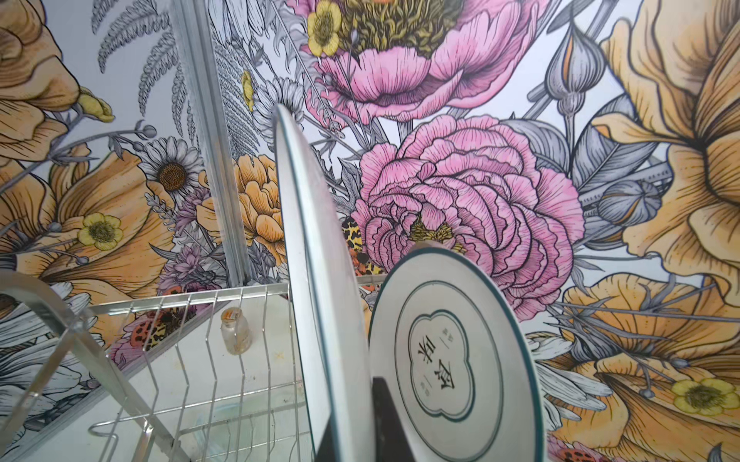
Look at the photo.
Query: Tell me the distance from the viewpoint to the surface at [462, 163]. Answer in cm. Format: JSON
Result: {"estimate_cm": 34.9}
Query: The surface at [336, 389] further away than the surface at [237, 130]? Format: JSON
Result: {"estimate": false}
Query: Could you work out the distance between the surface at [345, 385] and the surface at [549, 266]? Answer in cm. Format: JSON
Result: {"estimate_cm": 38.0}
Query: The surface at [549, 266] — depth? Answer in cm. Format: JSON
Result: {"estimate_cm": 35.0}
